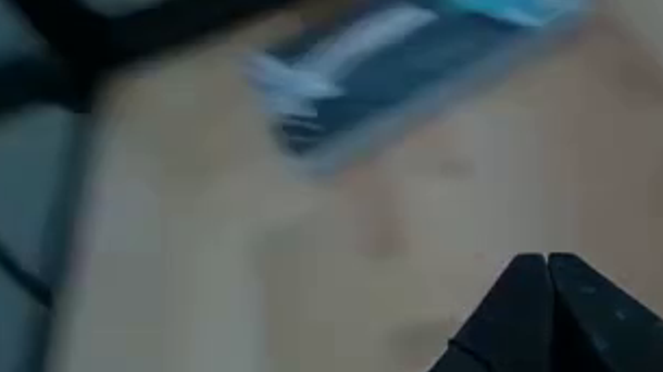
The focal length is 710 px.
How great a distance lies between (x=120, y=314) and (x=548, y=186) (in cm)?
25.0

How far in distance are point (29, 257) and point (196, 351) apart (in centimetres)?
17.2

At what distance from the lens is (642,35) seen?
40.3 centimetres

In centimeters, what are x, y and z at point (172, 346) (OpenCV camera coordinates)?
(-8.0, 8.4, 39.6)

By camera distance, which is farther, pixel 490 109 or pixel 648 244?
pixel 490 109

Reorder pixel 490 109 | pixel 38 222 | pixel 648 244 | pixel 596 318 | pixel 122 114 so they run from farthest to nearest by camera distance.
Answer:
pixel 122 114 → pixel 38 222 → pixel 490 109 → pixel 648 244 → pixel 596 318

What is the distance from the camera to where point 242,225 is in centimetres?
43.7

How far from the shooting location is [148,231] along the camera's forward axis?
1.543ft

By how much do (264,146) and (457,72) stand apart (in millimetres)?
137

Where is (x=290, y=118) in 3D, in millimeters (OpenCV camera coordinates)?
(-24, -44, 468)

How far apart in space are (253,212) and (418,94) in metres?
0.122

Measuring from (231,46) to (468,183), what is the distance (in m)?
0.274

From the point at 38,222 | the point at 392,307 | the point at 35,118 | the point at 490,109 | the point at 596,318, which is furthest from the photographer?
the point at 35,118

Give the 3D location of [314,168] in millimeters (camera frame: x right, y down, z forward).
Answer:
(-9, -11, 437)

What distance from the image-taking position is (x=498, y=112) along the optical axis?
410 millimetres

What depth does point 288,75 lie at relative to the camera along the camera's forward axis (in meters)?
0.506

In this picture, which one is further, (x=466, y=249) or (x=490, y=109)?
(x=490, y=109)

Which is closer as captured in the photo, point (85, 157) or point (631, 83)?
point (631, 83)

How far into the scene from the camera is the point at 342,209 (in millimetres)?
410

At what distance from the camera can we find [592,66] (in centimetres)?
40.4

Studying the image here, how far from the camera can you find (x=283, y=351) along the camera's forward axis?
36.3 cm

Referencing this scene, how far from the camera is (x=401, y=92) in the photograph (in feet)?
1.453

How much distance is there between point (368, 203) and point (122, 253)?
0.526 feet
